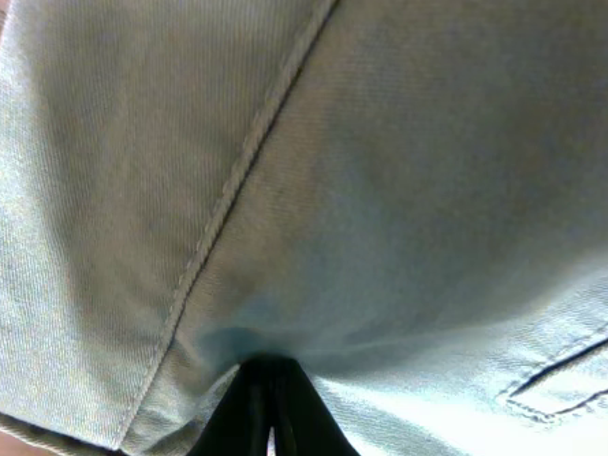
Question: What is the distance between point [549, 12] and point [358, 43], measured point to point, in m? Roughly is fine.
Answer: Around 0.03 m

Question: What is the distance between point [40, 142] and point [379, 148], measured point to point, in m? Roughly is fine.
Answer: Around 0.05 m

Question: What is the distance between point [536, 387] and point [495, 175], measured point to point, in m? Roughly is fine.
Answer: Around 0.06 m

